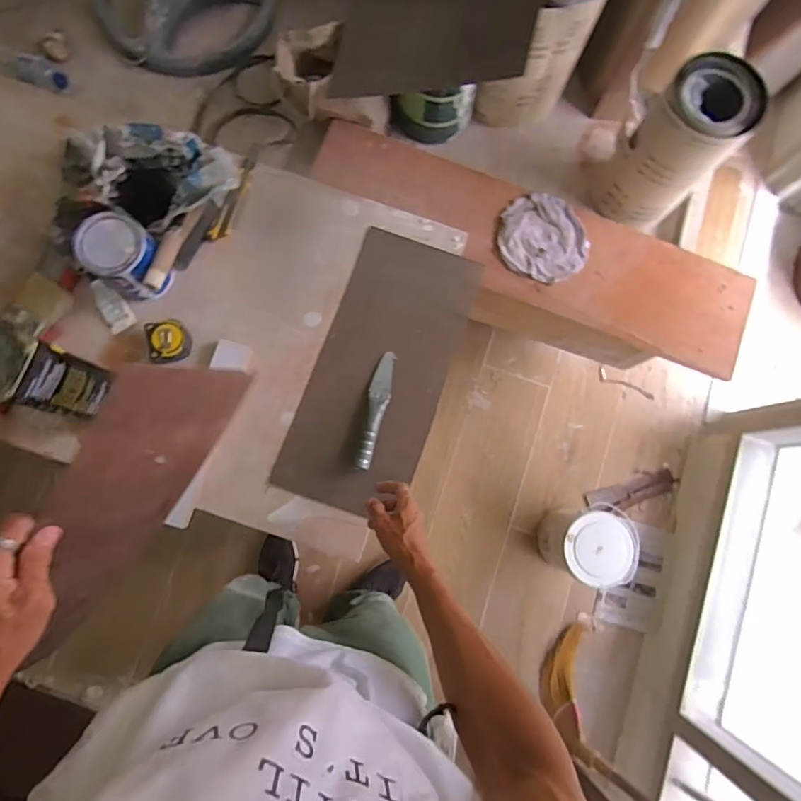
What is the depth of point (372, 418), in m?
0.834
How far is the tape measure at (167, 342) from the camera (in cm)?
84.5
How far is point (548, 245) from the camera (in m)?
1.036
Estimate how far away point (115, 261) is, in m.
0.770
